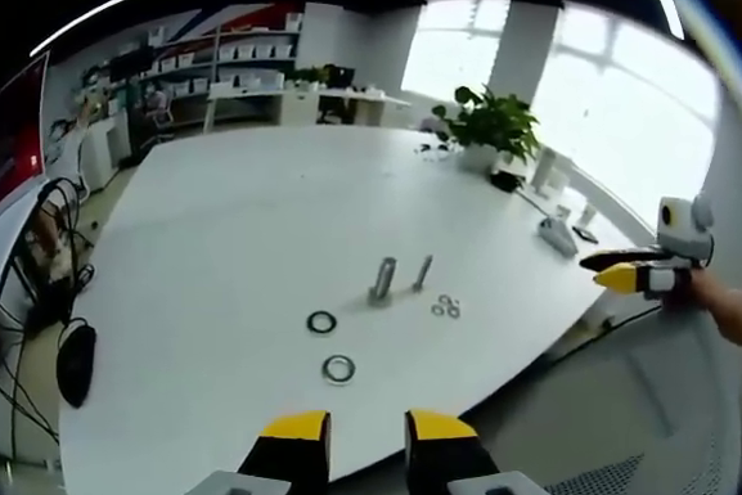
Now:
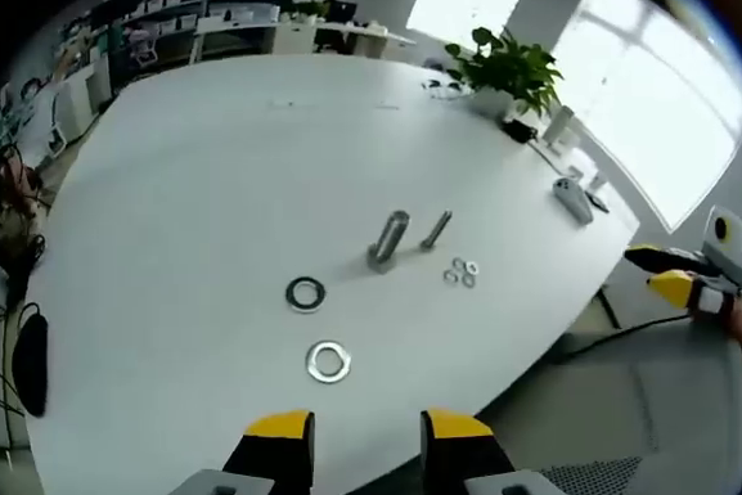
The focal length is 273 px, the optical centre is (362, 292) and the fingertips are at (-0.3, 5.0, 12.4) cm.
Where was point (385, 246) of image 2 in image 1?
[381, 286]
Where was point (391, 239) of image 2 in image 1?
[385, 280]
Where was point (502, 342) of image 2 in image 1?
[485, 358]
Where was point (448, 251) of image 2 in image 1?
[435, 290]
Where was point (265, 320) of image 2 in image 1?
[285, 343]
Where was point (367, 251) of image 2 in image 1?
[368, 291]
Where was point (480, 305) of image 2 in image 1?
[464, 331]
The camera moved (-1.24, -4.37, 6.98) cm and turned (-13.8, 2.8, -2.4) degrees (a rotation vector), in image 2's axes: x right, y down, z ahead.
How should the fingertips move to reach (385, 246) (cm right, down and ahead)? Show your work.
Match in image 1: (381, 286)
Lens distortion: small
Corrected for the turn = (381, 286) rotated by (13.8, -2.8, 2.4) degrees = (370, 219)
Shift in y = 219 - 246 = -27 px
Pixels from centre = 219 - 292 = -73 px
Depth = (focal length * move down - pixels from centre * move ahead) / shift = (273 * (-4.37) - (-73) * 6.98) / (-27) = (-1193.01 - (-509.54)) / (-27) = -683.47 / (-27) = 25.3 cm
Right of the camera = (x - centre x) * depth / focal length = (385 - 362) * 25.3 / 273 = 2.1 cm
Down from the camera = (y - centre y) * depth / focal length = (246 - 292) * 25.3 / 273 = -4.3 cm
Offset = (right, down, depth) - fingertips = (2.1, -4.3, 25.3) - (-0.3, 5.0, 12.4) = (2.4, -9.3, 12.9) cm
If I closed now, would that point be between the fingertips? no
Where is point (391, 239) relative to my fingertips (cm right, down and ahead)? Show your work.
Match in image 1: (385, 280)
Lens distortion: small
Corrected for the turn = (385, 280) rotated by (13.8, -2.8, 2.4) degrees = (374, 213)
Shift in y = 213 - 239 = -26 px
Pixels from centre = 213 - 292 = -79 px
Depth = (focal length * move down - pixels from centre * move ahead) / shift = (273 * (-4.37) - (-79) * 6.98) / (-26) = (-1193.01 - (-551.42)) / (-26) = -641.59 / (-26) = 24.7 cm
Right of the camera = (x - centre x) * depth / focal length = (391 - 362) * 24.7 / 273 = 2.6 cm
Down from the camera = (y - centre y) * depth / focal length = (239 - 292) * 24.7 / 273 = -4.8 cm
Offset = (right, down, depth) - fingertips = (2.6, -4.8, 24.7) - (-0.3, 5.0, 12.4) = (2.9, -9.8, 12.3) cm
If I closed now, would that point be between the fingertips? no
